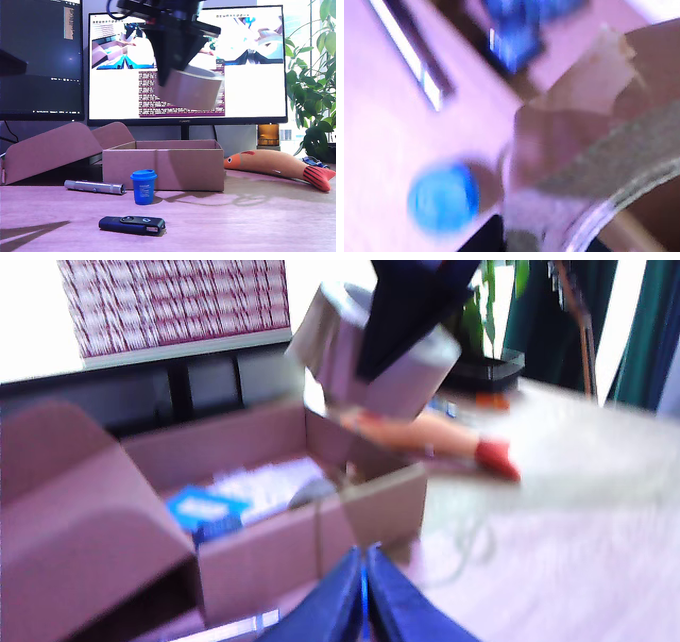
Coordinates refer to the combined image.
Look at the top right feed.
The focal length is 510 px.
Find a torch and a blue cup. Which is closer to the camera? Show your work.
Torch: at (396, 20), depth ≈ 29.7 cm
Blue cup: at (441, 195), depth ≈ 26.3 cm
Compare the depths: 26.3 < 29.7
Answer: blue cup
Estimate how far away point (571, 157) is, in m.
0.096
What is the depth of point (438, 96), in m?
0.306
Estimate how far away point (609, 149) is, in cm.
9.4
